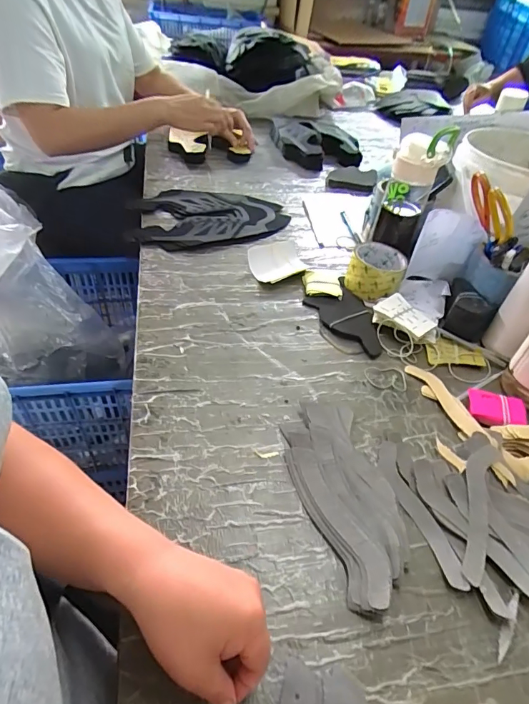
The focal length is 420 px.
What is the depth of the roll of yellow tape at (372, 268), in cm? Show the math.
Edges: (385, 244), (365, 301)
True size ≈ 10.0 cm
Size in the image = √((385 - 365)² + (301 - 244)²) = 60 px
Distance = focal length · true size / size in the image = 420 · 10.0 / 60 = 70.0 cm
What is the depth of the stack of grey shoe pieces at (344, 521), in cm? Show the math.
Edges: (301, 404), (390, 601)
True size ≈ 22.5 cm
Size in the image = √((390 - 301)² + (601 - 404)²) = 216 px
Distance = focal length · true size / size in the image = 420 · 22.5 / 216 = 43.8 cm
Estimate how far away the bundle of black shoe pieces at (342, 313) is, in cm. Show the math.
Edges: (318, 295), (377, 357)
True size ≈ 13.3 cm
Size in the image = √((377 - 318)² + (357 - 295)²) = 86 px
Distance = focal length · true size / size in the image = 420 · 13.3 / 86 = 65.0 cm
